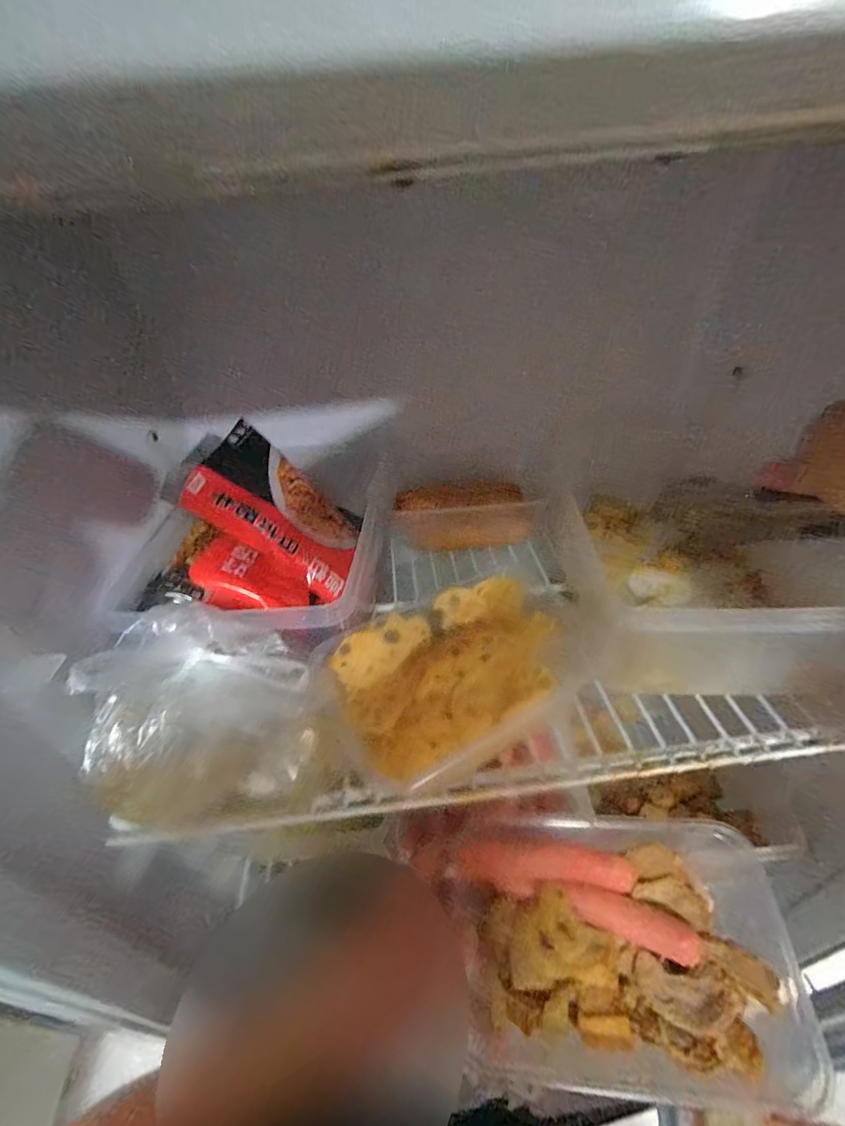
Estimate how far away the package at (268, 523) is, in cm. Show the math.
Endpoints: (189, 459), (346, 580)
Physical span ≈ 16.1 cm
Apparent span = sqrt((346 - 189)^2 + (580 - 459)^2) = 198 px
Focal length ≈ 450 px
Depth = focal length * physical span / apparent span = 450 * 16.1 / 198 = 36.6 cm
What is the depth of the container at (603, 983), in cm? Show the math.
Endpoints: (466, 1063), (833, 1065)
Physical span ≈ 21.1 cm
Apparent span = sqrt((833 - 466)^2 + (1065 - 1063)^2) = 367 px
Depth = focal length * physical span / apparent span = 450 * 21.1 / 367 = 25.9 cm
